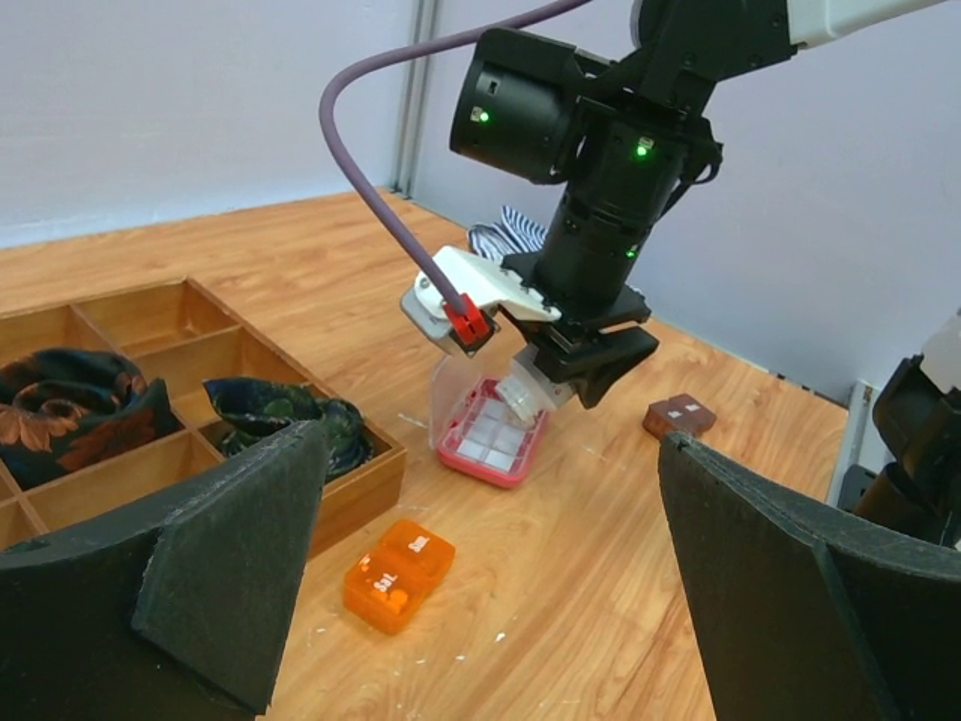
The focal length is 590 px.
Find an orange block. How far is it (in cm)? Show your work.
Position in the image: (388, 585)
Opposite edges: (362, 616), (429, 531)
Apparent size = sqrt((429 - 362)^2 + (616 - 531)^2) = 108 px
Real size: about 5.8 cm
Depth = focal length * real size / apparent size = 590 * 5.8 / 108 = 31.7 cm
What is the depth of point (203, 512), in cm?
8.9
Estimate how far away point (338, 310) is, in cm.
57.6
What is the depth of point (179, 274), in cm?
56.8
